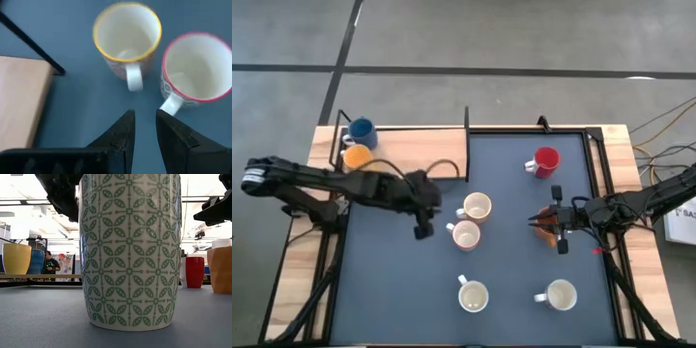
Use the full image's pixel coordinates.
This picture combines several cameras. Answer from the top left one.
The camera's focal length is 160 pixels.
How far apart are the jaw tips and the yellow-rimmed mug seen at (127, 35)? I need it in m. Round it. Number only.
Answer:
0.15
